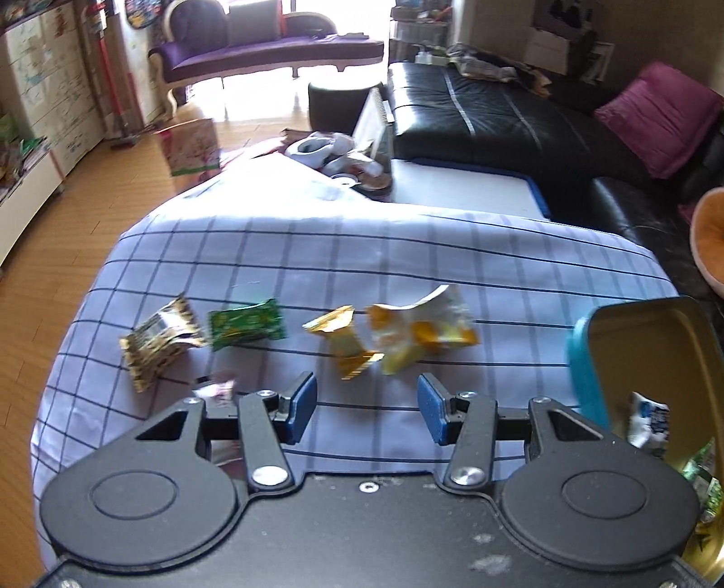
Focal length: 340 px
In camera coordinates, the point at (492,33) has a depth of 1.33 meters.
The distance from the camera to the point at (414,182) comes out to 0.88 meters.
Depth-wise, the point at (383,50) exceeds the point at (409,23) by 0.27 meters.
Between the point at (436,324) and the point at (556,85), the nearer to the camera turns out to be the point at (436,324).
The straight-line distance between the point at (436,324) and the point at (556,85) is 1.80 meters.
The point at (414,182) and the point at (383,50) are 1.63 meters apart.
